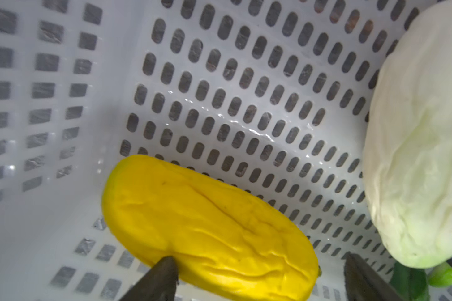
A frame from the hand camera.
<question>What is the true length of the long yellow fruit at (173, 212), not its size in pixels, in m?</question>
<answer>roughly 0.11 metres</answer>
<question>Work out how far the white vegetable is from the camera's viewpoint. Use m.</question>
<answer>roughly 0.08 metres</answer>
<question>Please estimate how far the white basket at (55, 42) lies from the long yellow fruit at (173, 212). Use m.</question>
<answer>roughly 0.08 metres</answer>
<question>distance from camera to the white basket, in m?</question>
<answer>roughly 0.08 metres</answer>
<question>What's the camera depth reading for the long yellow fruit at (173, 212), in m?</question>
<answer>roughly 0.09 metres</answer>
